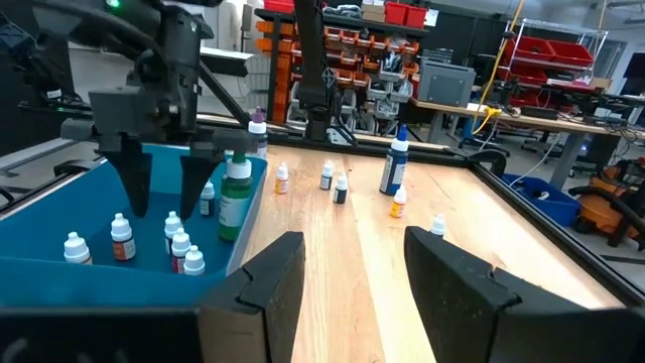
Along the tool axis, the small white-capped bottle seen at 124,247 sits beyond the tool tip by 17.7 cm.
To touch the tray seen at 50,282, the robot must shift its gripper 20.6 cm left, 9.2 cm down and 9.5 cm forward.
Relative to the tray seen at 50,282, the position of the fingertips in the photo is higher.
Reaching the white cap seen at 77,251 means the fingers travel 21.6 cm left, 9.1 cm down and 13.4 cm forward.
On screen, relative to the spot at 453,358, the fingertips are higher.
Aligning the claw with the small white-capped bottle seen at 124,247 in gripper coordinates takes 20.6 cm left and 11.4 cm down.
